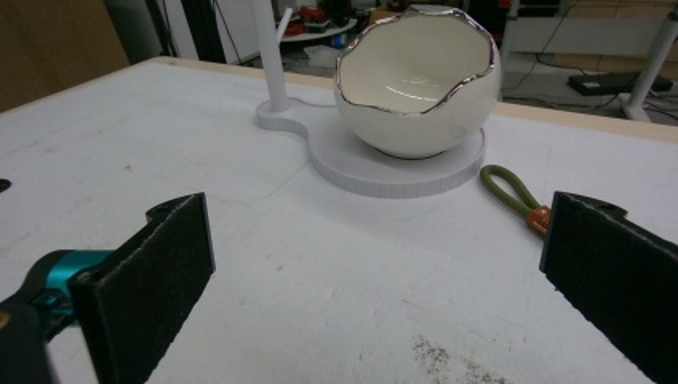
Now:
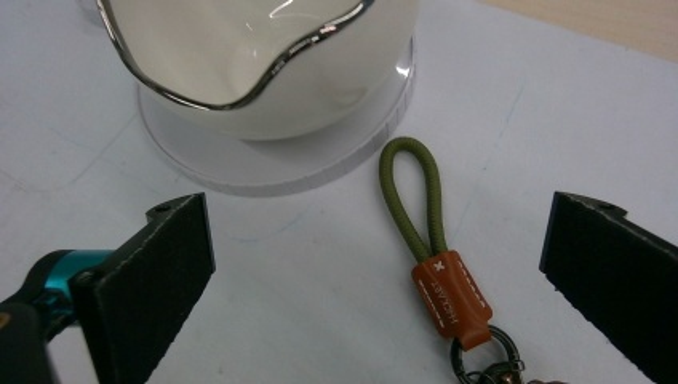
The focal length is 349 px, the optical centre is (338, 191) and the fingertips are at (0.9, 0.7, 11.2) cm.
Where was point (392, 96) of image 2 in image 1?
[477, 147]
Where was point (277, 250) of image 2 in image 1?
[426, 222]
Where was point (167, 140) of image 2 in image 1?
[338, 167]
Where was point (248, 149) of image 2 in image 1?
[388, 167]
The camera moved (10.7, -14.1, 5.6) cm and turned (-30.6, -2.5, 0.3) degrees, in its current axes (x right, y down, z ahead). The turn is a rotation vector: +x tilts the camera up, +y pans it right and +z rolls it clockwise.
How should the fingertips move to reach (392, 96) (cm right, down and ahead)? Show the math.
Same point in image 1: (477, 147)
Lens distortion: small
With the camera's turn undone = (477, 147) rotated by (30.6, 2.5, -0.3) degrees = (533, -85)
Disparity in y = -85 - 96 = -181 px
Pixels from centre = -85 - 191 = -276 px
Depth = (focal length * move down - pixels from centre * move ahead) / disparity = (349 * (-14.1) - (-276) * 5.6) / (-181) = (-4920.9 - (-1545.6)) / (-181) = -3375.3 / (-181) = 18.6 cm
Right of the camera = (x - centre x) * depth / focal length = (392 - 338) * 18.6 / 349 = 2.9 cm
Down from the camera = (y - centre y) * depth / focal length = (96 - 191) * 18.6 / 349 = -5.1 cm
From the fingertips = (right, down, depth) - fingertips = (2.9, -5.1, 18.6) - (0.9, 0.7, 11.2) = (2.0, -5.8, 7.4) cm
If I closed now, would that point be between the fingertips? no
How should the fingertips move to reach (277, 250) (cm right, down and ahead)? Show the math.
Same point in image 1: (426, 222)
Lens distortion: small
With the camera's turn undone = (426, 222) rotated by (30.6, 2.5, -0.3) degrees = (453, 23)
Disparity in y = 23 - 250 = -227 px
Pixels from centre = 23 - 191 = -168 px
Depth = (focal length * move down - pixels from centre * move ahead) / disparity = (349 * (-14.1) - (-168) * 5.6) / (-227) = (-4920.9 - (-940.8)) / (-227) = -3980.1 / (-227) = 17.5 cm
Right of the camera = (x - centre x) * depth / focal length = (277 - 338) * 17.5 / 349 = -3.1 cm
Down from the camera = (y - centre y) * depth / focal length = (250 - 191) * 17.5 / 349 = 3.0 cm
From the fingertips = (right, down, depth) - fingertips = (-3.1, 3.0, 17.5) - (0.9, 0.7, 11.2) = (-4.0, 2.3, 6.3) cm
If I closed now, would that point be between the fingertips? no
